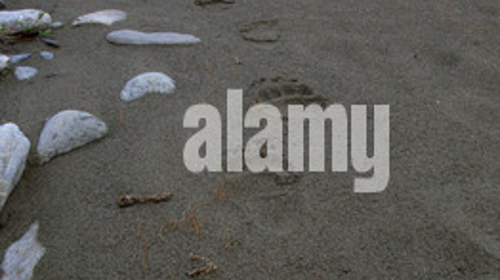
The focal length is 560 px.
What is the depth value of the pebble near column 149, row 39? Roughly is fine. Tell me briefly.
From the viewpoint of this photo, the pebble near column 149, row 39 is 1.4 metres away.

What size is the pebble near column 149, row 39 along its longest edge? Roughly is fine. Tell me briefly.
The actual length of the pebble near column 149, row 39 is close to 0.2 metres.

